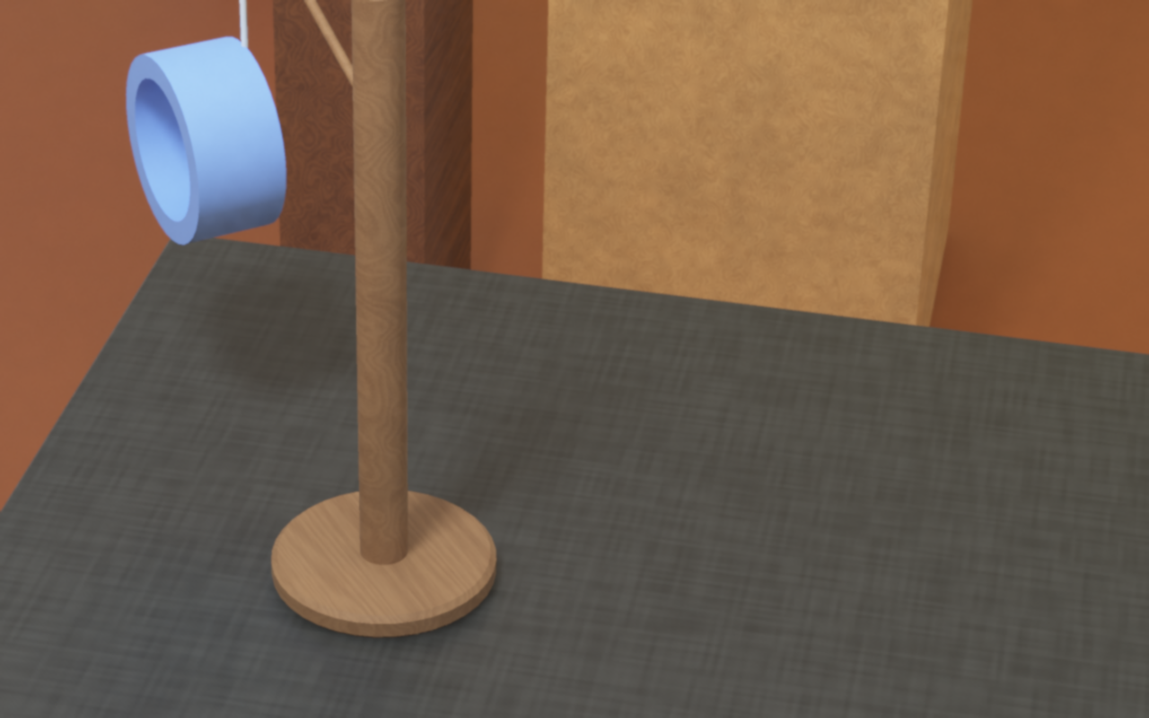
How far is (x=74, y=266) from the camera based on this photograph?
313.3 cm

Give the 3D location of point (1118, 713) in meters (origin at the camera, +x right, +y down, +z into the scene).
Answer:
(0.266, 0.173, 1.497)

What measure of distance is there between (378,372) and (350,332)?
279mm

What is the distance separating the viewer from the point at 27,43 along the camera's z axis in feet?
11.658

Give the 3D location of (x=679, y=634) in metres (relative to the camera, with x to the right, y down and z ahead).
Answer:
(0.053, 0.139, 1.541)

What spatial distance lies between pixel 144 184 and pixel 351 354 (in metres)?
0.186

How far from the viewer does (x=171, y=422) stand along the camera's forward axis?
1.691m

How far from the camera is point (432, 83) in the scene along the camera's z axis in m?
2.729

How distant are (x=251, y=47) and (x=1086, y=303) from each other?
104.7cm

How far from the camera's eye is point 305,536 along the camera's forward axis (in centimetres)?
158.0

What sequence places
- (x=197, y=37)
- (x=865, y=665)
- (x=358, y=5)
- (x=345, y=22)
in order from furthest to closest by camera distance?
(x=197, y=37), (x=345, y=22), (x=865, y=665), (x=358, y=5)

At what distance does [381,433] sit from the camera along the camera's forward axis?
4.977 feet

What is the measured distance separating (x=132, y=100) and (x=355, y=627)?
12.18 inches

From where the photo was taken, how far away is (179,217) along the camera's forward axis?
1601 mm

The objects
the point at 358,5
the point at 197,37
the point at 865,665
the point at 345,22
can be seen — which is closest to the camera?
the point at 358,5

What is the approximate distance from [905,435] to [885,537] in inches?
3.88

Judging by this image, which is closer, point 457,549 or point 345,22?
point 457,549

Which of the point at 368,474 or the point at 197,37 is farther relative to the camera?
the point at 197,37

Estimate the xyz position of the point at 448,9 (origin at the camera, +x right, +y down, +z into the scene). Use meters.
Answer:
(-0.114, -0.315, 2.757)

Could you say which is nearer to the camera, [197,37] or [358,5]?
[358,5]

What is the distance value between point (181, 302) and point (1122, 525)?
1.847 ft

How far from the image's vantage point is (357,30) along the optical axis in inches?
55.22

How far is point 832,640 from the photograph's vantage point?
60.63 inches
